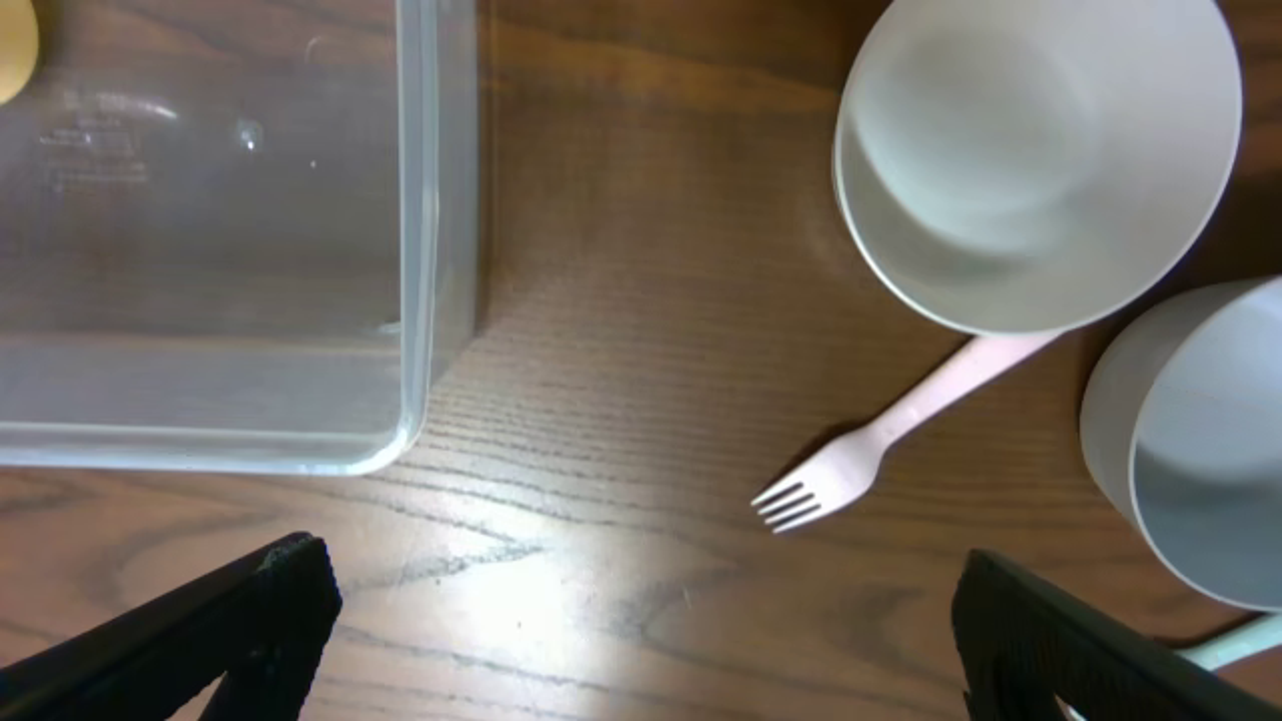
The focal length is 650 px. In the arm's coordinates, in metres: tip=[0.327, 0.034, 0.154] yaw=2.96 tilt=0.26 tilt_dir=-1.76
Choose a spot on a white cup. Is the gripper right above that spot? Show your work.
White cup: at (1182, 403)
Going straight down, the gripper lands at: (636, 375)
Offset right in the picture ≈ 0.217 m
Offset up in the picture ≈ -0.009 m
Picture right, in the arm's axes = (cos(yaw), sin(yaw)) = (cos(2.96), sin(2.96)) = (-0.984, 0.181)
Picture up, in the arm's axes = (-sin(yaw), cos(yaw)) = (-0.181, -0.984)
Move = offset right · picture right + offset up · picture up = 0.217 · (-0.984, 0.181) + (-0.009) · (-0.181, -0.984) = (-0.212, 0.048) m
New position = tip + move = (0.327, 0.034) + (-0.212, 0.048) = (0.115, 0.082) m
Distance to move = √((-0.212)² + 0.048²) = 0.217 m
Lined up (within 0.02 m)? 0.217 ≥ 0.02, so no
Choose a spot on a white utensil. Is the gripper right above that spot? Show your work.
White utensil: at (826, 483)
Going straight down, the gripper lands at: (636, 375)
Offset right in the picture ≈ 0.076 m
Offset up in the picture ≈ -0.041 m
Picture right, in the arm's axes = (cos(yaw), sin(yaw)) = (cos(2.96), sin(2.96)) = (-0.984, 0.181)
Picture up, in the arm's axes = (-sin(yaw), cos(yaw)) = (-0.181, -0.984)
Move = offset right · picture right + offset up · picture up = 0.076 · (-0.984, 0.181) + (-0.041) · (-0.181, -0.984) = (-0.067, 0.054) m
New position = tip + move = (0.327, 0.034) + (-0.067, 0.054) = (0.260, 0.088) m
Distance to move = √((-0.067)² + 0.054²) = 0.086 m
Lined up (within 0.02 m)? 0.086 ≥ 0.02, so no
